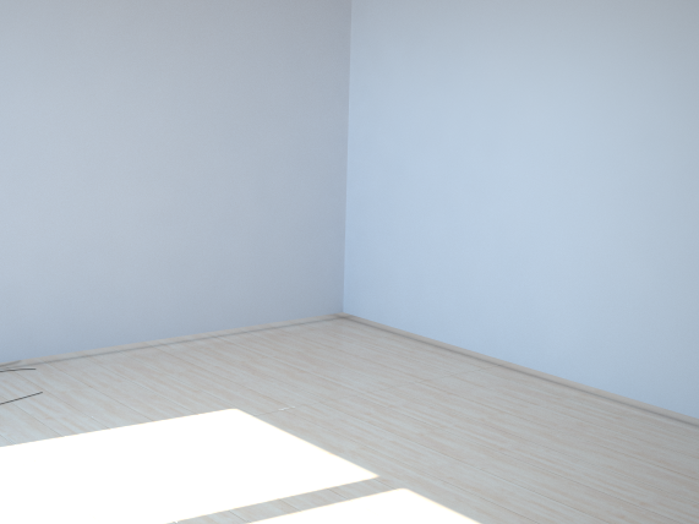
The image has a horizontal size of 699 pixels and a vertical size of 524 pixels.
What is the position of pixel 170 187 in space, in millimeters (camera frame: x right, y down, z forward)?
(-1170, -484, 7083)

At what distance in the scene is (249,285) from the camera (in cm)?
760

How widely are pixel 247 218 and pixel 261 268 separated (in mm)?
383

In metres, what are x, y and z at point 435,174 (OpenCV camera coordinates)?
(0.57, -0.58, 7.28)

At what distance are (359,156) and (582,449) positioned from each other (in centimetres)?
317

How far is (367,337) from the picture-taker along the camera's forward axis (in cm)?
760

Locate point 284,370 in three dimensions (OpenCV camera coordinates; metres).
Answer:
(-0.40, 0.67, 6.69)

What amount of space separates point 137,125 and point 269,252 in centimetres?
137

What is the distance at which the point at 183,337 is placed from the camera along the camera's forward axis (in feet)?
24.0

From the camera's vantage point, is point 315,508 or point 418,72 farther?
point 418,72

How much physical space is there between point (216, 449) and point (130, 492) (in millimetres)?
659

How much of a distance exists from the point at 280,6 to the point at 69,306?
2.48m

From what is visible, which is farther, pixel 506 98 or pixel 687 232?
pixel 506 98

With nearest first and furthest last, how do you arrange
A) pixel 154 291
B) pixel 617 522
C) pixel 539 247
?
pixel 617 522, pixel 539 247, pixel 154 291

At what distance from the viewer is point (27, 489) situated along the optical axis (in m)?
4.67

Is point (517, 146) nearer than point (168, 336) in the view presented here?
Yes

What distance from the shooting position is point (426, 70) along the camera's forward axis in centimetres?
726

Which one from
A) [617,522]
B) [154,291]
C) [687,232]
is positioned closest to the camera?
[617,522]

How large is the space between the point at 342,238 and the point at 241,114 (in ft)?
4.19

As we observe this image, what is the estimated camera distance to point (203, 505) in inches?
180

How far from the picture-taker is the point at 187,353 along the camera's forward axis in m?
7.03

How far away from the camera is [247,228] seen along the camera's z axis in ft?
24.7

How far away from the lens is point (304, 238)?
7.84 metres
